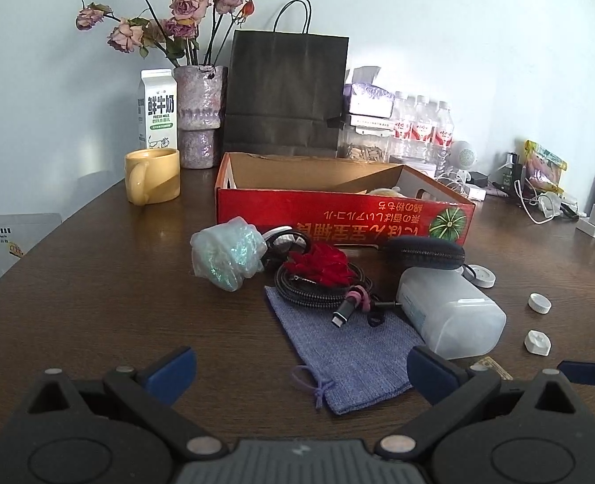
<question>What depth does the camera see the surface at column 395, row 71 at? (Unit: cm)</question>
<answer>75.0 centimetres</answer>
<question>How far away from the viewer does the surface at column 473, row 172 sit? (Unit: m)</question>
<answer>0.862 metres</answer>
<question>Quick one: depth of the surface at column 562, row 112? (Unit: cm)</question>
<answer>78.6 centimetres</answer>
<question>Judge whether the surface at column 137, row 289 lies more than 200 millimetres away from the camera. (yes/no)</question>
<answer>yes</answer>
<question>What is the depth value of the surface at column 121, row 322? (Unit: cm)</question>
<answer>24.1 centimetres</answer>
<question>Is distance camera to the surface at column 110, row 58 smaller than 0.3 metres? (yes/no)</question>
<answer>no</answer>
